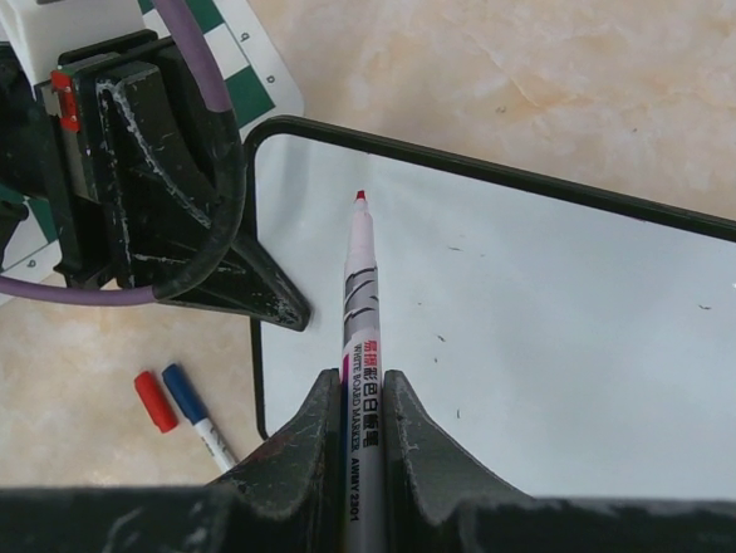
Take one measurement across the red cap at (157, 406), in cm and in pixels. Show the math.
True size ≈ 4.0 cm
Edge pixels: (140, 375), (170, 429)
Size in pixels = sqrt((170 - 140)^2 + (429 - 375)^2) = 62 px
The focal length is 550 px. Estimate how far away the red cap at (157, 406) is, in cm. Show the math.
Depth = focal length * true size / size in pixels = 550 * 4.0 / 62 = 35.5 cm
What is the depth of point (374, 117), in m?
0.366
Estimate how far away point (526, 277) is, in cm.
20.8
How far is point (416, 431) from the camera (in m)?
0.097
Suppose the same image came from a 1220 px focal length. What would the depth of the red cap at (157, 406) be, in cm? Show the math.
Depth = focal length * true size / size in pixels = 1220 * 4.0 / 62 = 78.7 cm
